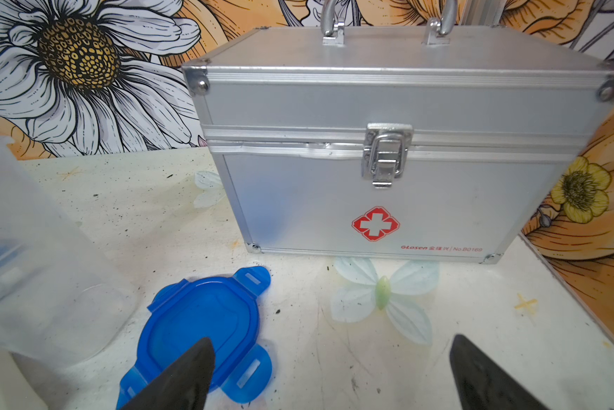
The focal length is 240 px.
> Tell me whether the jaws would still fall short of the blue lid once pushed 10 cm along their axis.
no
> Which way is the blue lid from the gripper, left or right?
left
